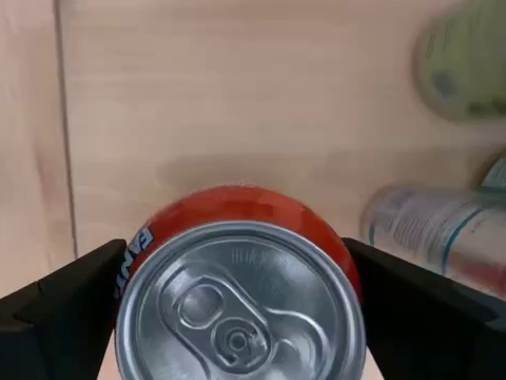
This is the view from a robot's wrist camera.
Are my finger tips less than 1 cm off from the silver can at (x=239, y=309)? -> No
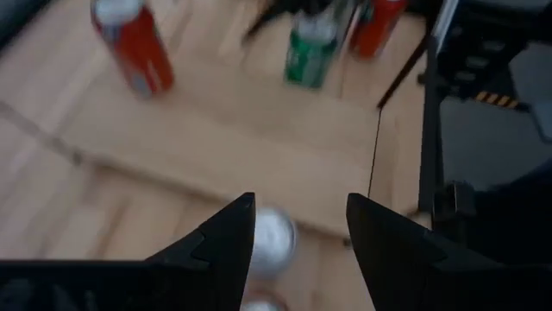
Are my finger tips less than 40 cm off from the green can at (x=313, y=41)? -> Yes
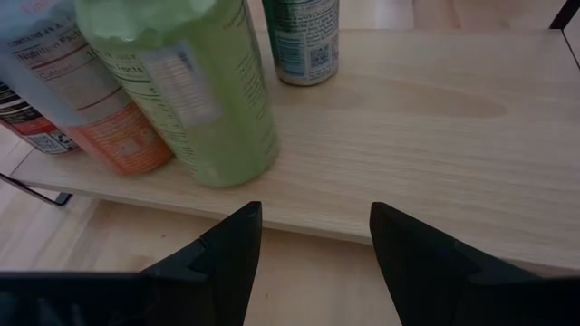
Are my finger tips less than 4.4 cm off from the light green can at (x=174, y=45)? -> No
